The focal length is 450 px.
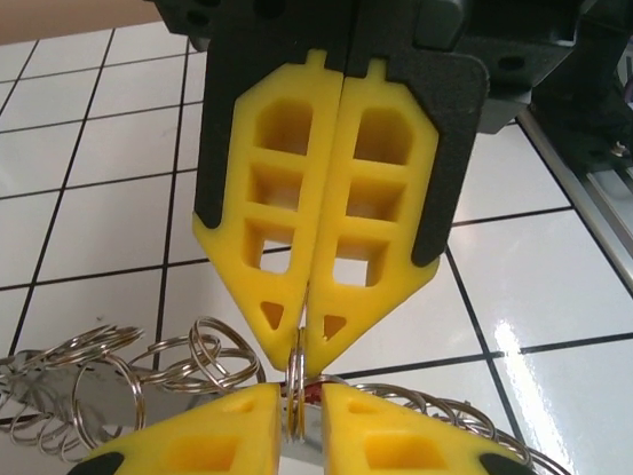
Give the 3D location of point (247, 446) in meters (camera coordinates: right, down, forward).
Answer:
(-0.010, 0.031, 0.067)

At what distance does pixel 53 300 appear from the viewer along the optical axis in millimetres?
313

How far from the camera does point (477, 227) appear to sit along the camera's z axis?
1.082 ft

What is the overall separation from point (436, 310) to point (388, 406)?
0.723 ft

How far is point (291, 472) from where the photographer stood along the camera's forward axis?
236 millimetres

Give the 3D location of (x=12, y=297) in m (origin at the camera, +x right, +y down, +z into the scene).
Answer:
(-0.222, 0.043, 0.317)

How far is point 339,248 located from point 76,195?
1.164 feet

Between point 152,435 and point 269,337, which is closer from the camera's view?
point 152,435

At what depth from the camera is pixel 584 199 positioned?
1.114ft

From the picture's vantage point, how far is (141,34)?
1.814 ft

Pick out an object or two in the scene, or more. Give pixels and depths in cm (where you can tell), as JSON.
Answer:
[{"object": "white tiles", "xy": [45, 228], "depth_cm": 35.8}, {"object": "keyring", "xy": [103, 367]}]

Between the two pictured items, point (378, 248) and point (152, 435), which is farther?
point (378, 248)

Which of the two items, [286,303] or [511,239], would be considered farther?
[511,239]

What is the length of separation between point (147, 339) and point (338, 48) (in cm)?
25.5

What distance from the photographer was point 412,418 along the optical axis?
7.6cm

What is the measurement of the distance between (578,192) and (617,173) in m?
0.040

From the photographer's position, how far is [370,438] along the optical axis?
7.2cm

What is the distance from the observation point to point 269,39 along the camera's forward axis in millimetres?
86
